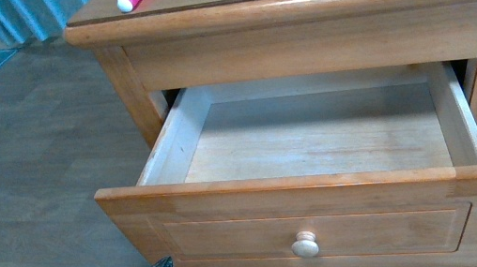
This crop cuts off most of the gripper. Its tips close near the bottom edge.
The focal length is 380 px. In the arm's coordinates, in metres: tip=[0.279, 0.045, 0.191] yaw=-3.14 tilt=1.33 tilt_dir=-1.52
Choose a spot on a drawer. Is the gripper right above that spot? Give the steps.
Drawer: pixel (365, 227)
Where the gripper would land: below the image
Offset right in the image ≈ 0.025 m
Offset up in the image ≈ 0.158 m
Image right, in the arm's axes = (cos(yaw), sin(yaw)) = (cos(-3.14), sin(-3.14)) = (-1.000, -0.002)
Image up, in the arm's axes = (-sin(yaw), cos(yaw)) = (0.002, -1.000)
Move = offset right × image right + offset up × image up = 0.025 × (-1.000, -0.002) + 0.158 × (0.002, -1.000) = (-0.025, -0.158) m
Goal = tip + move = (0.279, 0.045) + (-0.025, -0.158) = (0.254, -0.113) m
Distance to move = √((-0.025)² + (-0.158)²) = 0.160 m
Lined up (within 0.02 m)? 0.160 ≥ 0.02, so no
